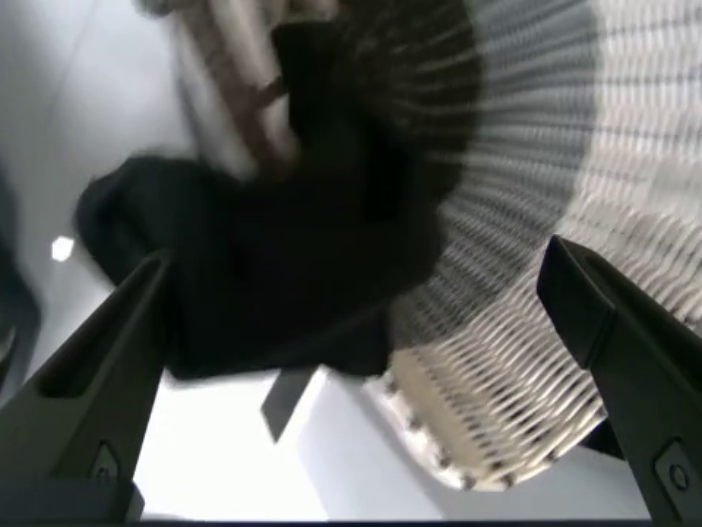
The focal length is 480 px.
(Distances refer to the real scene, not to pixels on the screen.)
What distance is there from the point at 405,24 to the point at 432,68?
0.058 metres

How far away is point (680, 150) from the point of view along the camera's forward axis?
34.5 cm

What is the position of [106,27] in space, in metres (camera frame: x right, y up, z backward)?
(-0.279, 0.268, -0.518)

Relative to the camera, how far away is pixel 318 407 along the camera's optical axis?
66.3 cm

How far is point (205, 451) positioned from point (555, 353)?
0.568 m

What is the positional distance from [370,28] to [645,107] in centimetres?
32.3

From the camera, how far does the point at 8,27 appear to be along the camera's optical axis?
0.487 meters

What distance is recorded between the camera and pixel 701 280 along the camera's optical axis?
1.049ft

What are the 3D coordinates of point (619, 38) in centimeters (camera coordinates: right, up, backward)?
(20.4, 17.1, -36.6)

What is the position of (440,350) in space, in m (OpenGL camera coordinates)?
(0.079, -0.078, -0.425)

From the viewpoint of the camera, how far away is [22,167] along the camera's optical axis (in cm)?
53.3

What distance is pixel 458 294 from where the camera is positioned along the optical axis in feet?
1.544

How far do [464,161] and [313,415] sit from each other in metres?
0.392

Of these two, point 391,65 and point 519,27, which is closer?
point 519,27

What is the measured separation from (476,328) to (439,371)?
0.055 metres

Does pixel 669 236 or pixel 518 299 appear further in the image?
pixel 518 299

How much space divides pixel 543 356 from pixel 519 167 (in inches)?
8.02

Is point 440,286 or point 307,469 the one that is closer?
point 440,286

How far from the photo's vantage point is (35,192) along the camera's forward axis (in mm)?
547

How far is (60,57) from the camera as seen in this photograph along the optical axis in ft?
1.682

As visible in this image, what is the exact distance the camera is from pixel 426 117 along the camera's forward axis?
1.960ft

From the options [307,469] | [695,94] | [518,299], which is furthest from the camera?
[307,469]

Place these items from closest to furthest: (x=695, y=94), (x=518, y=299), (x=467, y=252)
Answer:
(x=695, y=94) → (x=518, y=299) → (x=467, y=252)
